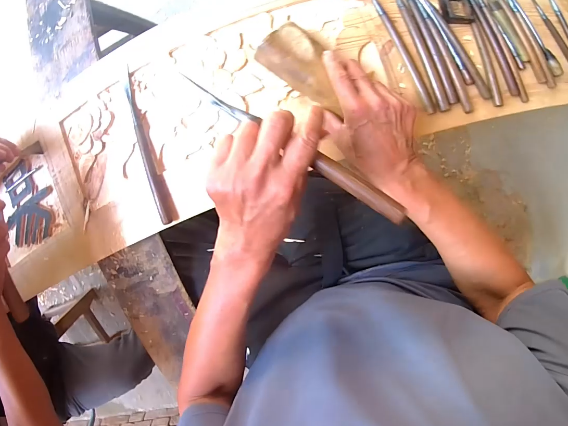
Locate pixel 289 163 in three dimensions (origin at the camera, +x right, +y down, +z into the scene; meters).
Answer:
(0.004, -0.040, 0.257)

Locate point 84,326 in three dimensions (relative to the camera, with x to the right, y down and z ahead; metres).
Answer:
(-0.961, 0.488, 1.230)

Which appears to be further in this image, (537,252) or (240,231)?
(537,252)

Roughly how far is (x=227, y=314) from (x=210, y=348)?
0.177 feet

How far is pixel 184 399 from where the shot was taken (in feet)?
1.134

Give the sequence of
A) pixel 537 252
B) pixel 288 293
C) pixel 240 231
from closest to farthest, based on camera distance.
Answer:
pixel 240 231, pixel 288 293, pixel 537 252

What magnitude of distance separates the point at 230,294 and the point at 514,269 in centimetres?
34.0

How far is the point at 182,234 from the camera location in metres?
0.545

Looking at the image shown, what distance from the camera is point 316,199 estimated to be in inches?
18.17

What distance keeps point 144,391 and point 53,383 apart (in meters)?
0.804

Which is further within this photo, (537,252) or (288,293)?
(537,252)

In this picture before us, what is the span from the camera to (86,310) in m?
1.017

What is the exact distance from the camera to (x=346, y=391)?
0.224 m

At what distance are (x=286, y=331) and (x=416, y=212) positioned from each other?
0.692 feet

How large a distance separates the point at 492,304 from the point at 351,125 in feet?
0.937

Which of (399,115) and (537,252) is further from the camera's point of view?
(537,252)

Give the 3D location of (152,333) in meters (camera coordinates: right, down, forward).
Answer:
(-0.260, 0.223, 0.550)

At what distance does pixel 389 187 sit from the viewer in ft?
1.142

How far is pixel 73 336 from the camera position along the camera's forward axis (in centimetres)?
124.1

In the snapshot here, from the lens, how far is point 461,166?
1041mm

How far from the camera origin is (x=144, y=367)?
683 mm

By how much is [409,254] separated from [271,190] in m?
0.279

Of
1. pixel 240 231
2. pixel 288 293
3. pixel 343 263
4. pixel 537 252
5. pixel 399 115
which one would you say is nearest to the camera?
pixel 240 231
